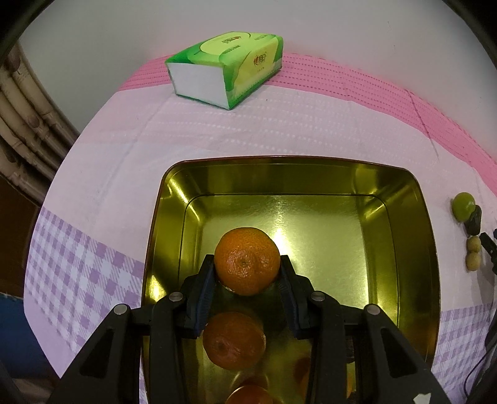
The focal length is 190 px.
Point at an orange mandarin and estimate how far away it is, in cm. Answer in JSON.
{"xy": [247, 260], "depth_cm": 10.1}
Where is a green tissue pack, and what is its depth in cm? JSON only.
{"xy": [227, 68], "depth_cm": 14.8}
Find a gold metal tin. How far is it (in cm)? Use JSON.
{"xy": [404, 218], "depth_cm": 11.2}
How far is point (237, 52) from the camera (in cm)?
14.9
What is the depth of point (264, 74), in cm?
20.1
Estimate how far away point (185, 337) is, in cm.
6.3
